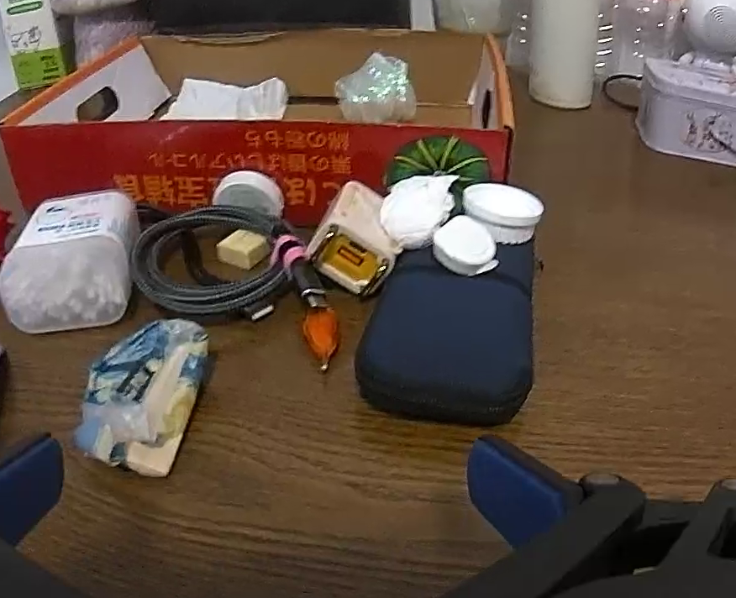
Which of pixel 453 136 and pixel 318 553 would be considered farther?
pixel 453 136

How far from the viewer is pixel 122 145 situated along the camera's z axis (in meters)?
0.342

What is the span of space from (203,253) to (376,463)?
0.565 feet

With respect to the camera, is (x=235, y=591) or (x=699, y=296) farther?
(x=699, y=296)

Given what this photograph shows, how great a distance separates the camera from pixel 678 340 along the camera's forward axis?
0.948 feet

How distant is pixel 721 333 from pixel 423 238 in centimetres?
16.8

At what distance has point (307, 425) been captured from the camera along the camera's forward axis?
0.817 feet

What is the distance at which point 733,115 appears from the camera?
1.426 ft

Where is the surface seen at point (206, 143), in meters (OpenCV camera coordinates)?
(-0.089, -0.088, 0.335)

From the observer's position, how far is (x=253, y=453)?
0.776 ft

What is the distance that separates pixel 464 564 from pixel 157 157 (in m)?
0.276

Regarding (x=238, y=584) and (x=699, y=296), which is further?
(x=699, y=296)

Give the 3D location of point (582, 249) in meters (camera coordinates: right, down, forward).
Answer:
(0.127, -0.028, 0.353)

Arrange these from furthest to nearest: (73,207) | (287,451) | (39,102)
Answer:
(39,102)
(73,207)
(287,451)

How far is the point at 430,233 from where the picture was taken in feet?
0.960

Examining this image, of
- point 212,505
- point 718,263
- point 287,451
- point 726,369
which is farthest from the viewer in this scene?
point 718,263

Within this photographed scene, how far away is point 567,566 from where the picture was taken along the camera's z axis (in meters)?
0.070

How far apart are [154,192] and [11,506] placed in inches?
11.62

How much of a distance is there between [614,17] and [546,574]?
643 millimetres

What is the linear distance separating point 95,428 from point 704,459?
0.811 ft

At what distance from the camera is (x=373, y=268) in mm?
303

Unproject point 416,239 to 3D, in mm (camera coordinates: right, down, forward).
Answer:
(23, -28, 294)

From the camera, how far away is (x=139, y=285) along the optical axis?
289mm
